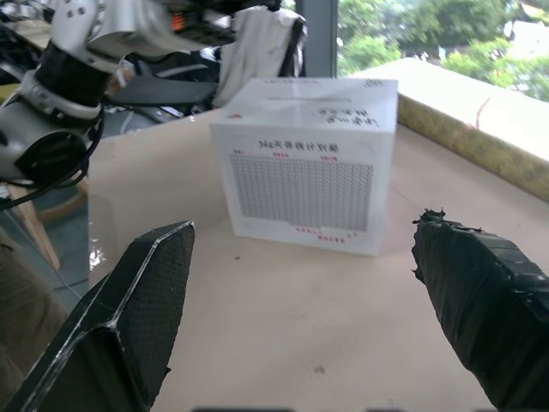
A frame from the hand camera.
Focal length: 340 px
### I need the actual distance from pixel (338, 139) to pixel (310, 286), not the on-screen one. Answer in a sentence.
The straight-line distance between pixel (338, 139) and pixel (310, 286) is 5.6 inches.

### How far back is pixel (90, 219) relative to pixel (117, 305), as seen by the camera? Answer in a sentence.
The distance from the camera to pixel (90, 219) exceeds that to pixel (117, 305) by 14.9 inches.

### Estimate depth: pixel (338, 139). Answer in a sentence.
The scene depth at pixel (338, 139) is 11.4 inches.

